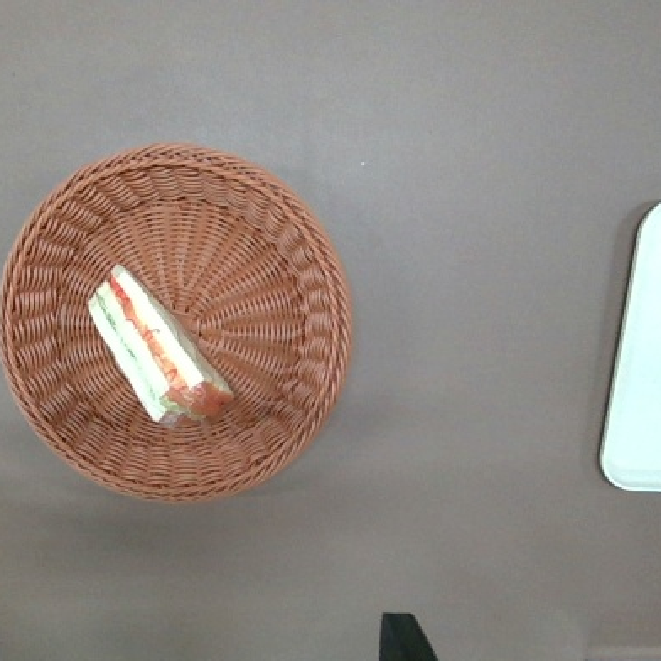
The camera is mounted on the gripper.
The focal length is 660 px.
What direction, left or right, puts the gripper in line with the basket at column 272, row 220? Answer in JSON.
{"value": "right"}
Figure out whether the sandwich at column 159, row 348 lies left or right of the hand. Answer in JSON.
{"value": "left"}
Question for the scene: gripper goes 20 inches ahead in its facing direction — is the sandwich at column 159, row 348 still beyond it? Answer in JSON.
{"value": false}
